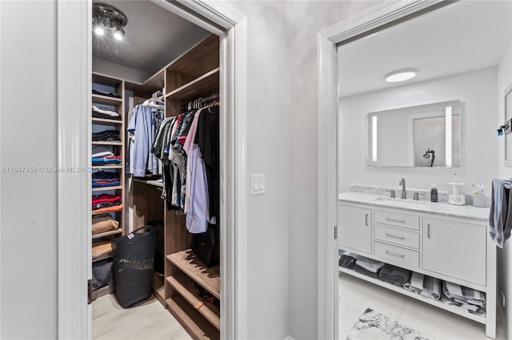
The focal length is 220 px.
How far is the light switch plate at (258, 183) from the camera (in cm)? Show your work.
Opposite edges: (257, 173), (257, 194)
Actual span ≈ 11.8 cm
Span in pixels = 194 − 173 = 21 px
Depth = focal length × actual span / span in pixels = 220 × 11.8 / 21 = 123.6 cm
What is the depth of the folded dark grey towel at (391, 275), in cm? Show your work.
Opposite edges: (378, 270), (409, 280)
Actual span ≈ 32.9 cm
Span in pixels = √((409 − 378)² + (280 − 270)²) = 33 px
Depth = focal length × actual span / span in pixels = 220 × 32.9 / 33 = 219.3 cm
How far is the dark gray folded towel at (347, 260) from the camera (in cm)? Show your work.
Opposite edges: (338, 260), (356, 260)
Actual span ≈ 21.0 cm
Span in pixels = 356 − 338 = 18 px
Depth = focal length × actual span / span in pixels = 220 × 21.0 / 18 = 256.7 cm
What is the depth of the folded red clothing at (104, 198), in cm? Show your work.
Opposite edges: (92, 199), (120, 196)
Actual span ≈ 30.9 cm
Span in pixels = √((120 − 92)² + (199 − 196)²) = 28 px
Depth = focal length × actual span / span in pixels = 220 × 30.9 / 28 = 242.8 cm
